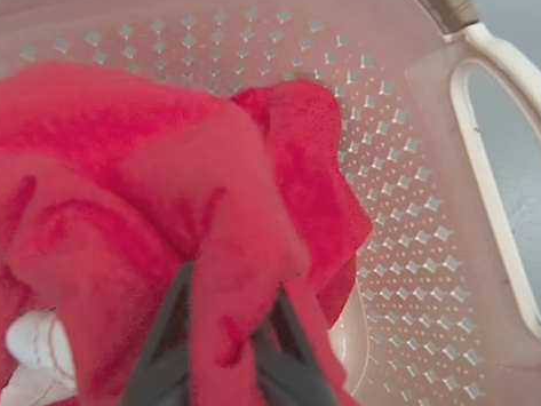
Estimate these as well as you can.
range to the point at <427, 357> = 8.2 inches
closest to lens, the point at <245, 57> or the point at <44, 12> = The point at <44, 12>
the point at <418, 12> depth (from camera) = 6.3 inches
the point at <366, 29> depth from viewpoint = 6.9 inches
